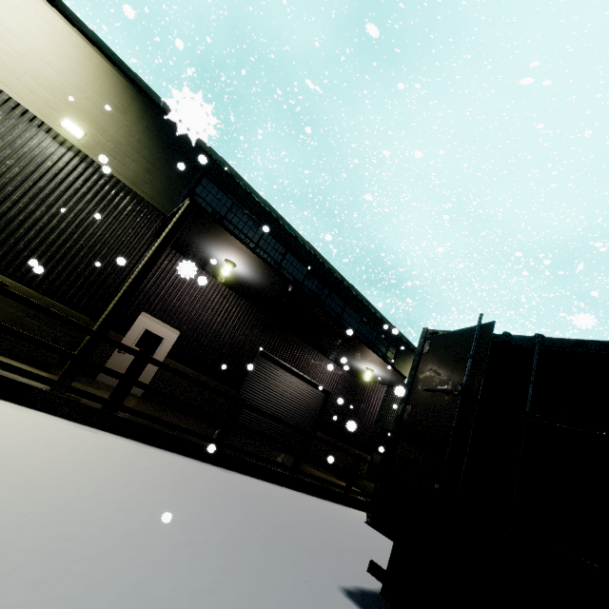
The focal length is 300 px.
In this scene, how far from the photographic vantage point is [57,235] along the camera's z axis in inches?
289

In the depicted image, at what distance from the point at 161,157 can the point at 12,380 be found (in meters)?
6.68

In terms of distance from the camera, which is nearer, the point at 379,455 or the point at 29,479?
the point at 29,479

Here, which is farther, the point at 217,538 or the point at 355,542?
the point at 355,542

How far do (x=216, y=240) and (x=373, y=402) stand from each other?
37.3 ft

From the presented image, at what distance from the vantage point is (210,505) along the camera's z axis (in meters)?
4.38

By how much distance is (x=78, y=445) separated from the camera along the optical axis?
4242mm

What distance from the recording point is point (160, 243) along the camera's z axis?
6969mm

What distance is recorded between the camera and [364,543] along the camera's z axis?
6172mm

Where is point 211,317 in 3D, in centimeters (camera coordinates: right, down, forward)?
(-360, 50, 1181)

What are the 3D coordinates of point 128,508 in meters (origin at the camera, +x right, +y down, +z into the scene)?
(-1.86, 2.16, 3.23)

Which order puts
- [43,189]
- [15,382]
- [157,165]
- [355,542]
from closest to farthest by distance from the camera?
[15,382] < [355,542] < [43,189] < [157,165]

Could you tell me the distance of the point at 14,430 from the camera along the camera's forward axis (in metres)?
3.82

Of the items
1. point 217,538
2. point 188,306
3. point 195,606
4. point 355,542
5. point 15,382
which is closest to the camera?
point 195,606

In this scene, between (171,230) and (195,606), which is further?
(171,230)

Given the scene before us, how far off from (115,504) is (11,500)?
37.0 inches

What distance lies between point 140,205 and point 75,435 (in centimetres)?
626

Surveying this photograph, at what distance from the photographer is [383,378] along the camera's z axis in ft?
47.3

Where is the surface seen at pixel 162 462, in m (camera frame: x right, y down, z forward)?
(-2.44, 2.72, 5.23)

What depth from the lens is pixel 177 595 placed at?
7.61 ft

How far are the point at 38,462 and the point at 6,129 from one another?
7640 mm

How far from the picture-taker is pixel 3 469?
9.39 feet

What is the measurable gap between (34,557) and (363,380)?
51.2ft
